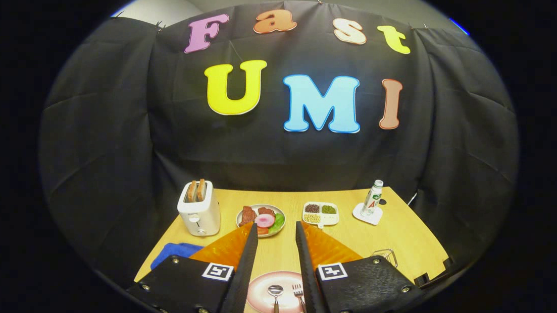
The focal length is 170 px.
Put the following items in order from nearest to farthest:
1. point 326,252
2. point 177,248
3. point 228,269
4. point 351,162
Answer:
point 228,269 → point 326,252 → point 177,248 → point 351,162

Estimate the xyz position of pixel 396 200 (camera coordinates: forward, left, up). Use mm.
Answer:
(753, -687, -293)

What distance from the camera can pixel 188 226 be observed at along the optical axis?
1.544 feet

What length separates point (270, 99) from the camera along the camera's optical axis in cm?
69.7

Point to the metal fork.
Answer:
(299, 296)

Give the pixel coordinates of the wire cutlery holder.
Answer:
(387, 257)

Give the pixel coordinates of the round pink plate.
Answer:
(261, 296)

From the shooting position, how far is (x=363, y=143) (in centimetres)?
77.8

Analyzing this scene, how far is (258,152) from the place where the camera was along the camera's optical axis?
788 mm

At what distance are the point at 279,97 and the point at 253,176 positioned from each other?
0.463 metres

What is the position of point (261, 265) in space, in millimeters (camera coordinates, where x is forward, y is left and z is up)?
(415, 54, -395)

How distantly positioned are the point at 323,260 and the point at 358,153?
82.6 centimetres

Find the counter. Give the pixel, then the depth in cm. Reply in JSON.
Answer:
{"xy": [397, 233], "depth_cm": 50.7}

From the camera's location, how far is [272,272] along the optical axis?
1.174 feet

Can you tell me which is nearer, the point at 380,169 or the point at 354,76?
the point at 354,76

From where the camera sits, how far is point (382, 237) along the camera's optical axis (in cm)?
50.3

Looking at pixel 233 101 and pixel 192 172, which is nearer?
pixel 233 101

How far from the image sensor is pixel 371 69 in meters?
0.630

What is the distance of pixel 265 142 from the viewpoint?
30.34 inches

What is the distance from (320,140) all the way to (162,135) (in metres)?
0.827

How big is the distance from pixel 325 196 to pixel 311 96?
0.589 m
